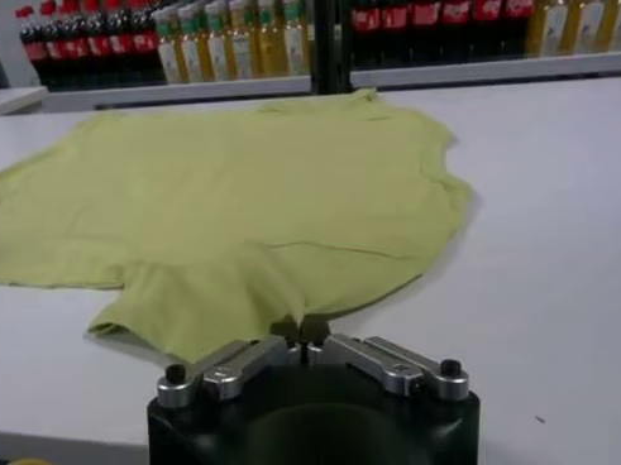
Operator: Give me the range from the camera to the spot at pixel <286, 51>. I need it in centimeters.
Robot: It's roughly 111.6 centimeters from the lens.
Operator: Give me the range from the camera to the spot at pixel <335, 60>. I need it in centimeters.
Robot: It's roughly 101.5 centimeters from the lens.
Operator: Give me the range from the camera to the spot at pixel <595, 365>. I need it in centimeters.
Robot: It's roughly 21.1 centimeters from the lens.
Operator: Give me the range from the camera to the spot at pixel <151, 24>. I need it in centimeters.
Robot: It's roughly 113.2 centimeters from the lens.
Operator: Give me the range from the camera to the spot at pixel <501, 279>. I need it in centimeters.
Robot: It's roughly 27.0 centimeters from the lens.
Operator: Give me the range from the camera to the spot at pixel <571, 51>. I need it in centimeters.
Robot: It's roughly 103.6 centimeters from the lens.
